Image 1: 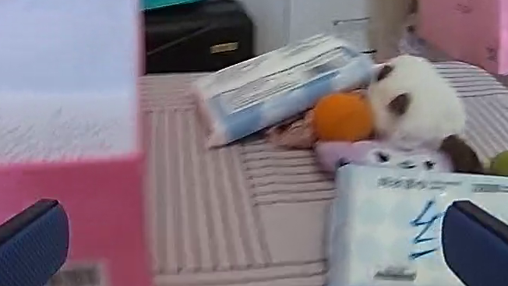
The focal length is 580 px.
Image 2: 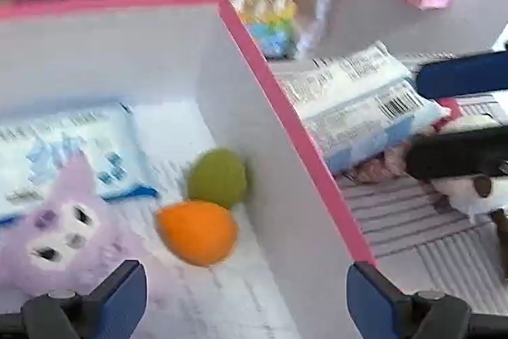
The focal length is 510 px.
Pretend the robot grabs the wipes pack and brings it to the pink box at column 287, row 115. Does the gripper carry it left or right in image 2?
Right.
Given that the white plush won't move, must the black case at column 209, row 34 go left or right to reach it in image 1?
Right.
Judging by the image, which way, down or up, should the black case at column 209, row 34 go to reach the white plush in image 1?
Down.
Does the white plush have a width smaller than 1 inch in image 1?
No.
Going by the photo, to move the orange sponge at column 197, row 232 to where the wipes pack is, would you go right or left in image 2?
Left.
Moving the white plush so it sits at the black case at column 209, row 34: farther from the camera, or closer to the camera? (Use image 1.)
Farther.
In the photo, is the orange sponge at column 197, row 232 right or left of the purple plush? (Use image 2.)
Right.
